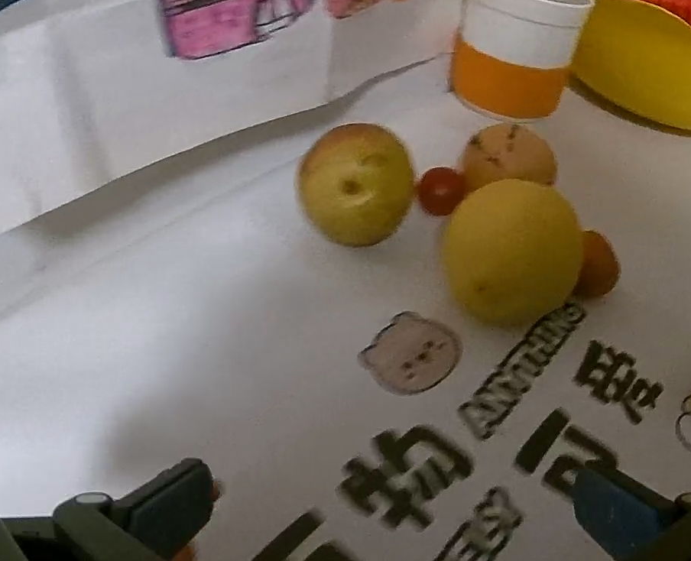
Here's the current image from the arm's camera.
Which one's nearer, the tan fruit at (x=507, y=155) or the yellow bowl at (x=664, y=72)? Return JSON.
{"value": "tan fruit"}
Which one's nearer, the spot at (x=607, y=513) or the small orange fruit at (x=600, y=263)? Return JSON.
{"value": "spot at (x=607, y=513)"}
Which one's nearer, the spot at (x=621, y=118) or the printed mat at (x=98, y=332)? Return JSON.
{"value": "printed mat at (x=98, y=332)"}
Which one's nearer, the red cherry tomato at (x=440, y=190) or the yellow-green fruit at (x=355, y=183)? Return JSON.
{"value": "yellow-green fruit"}
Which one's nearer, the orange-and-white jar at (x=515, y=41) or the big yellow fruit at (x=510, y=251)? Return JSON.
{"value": "big yellow fruit"}
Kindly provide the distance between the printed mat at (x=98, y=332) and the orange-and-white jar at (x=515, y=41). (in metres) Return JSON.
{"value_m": 0.286}
